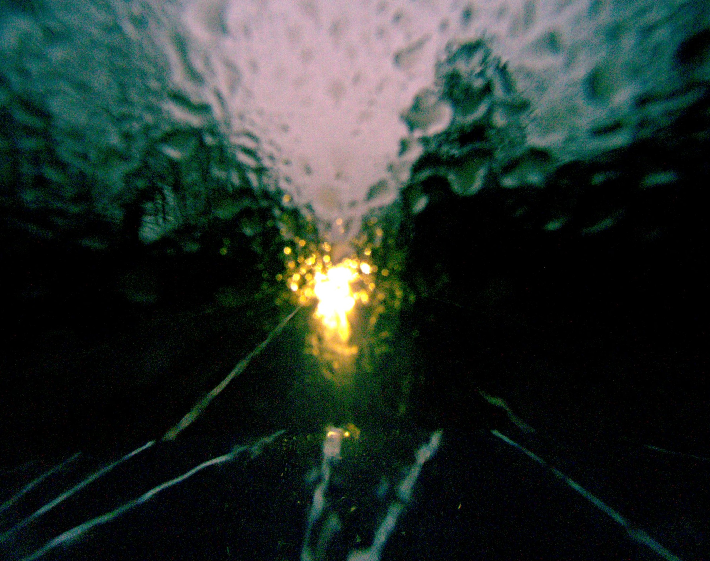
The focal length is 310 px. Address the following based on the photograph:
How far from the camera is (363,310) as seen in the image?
39.0 feet

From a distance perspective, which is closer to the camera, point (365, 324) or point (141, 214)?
point (365, 324)

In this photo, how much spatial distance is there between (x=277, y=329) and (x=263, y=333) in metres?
0.56

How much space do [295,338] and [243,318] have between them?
4167 millimetres

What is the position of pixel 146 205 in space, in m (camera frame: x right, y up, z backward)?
(-9.68, 3.48, -13.73)

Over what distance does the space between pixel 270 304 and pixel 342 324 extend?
7150mm

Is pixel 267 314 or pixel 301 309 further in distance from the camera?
pixel 301 309

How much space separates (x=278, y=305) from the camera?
14742mm

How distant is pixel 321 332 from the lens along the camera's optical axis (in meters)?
8.20

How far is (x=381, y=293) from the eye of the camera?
19.7 metres

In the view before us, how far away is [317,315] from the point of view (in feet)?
36.9

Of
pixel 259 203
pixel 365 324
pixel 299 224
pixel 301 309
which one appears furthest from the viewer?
pixel 299 224

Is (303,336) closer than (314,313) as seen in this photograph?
Yes

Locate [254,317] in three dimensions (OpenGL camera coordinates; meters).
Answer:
(-3.71, -1.38, -11.23)

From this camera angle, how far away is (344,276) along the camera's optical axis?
115ft

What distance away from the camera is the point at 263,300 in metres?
17.2

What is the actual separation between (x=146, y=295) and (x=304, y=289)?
13529mm

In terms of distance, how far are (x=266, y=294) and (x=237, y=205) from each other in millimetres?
13032

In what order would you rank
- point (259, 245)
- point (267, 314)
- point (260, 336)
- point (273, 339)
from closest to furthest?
point (273, 339), point (260, 336), point (267, 314), point (259, 245)

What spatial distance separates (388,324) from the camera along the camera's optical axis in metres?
8.99

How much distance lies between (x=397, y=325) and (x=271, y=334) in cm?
359

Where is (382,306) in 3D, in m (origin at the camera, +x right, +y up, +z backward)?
(1.14, -1.10, -12.94)

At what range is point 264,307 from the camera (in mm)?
14219
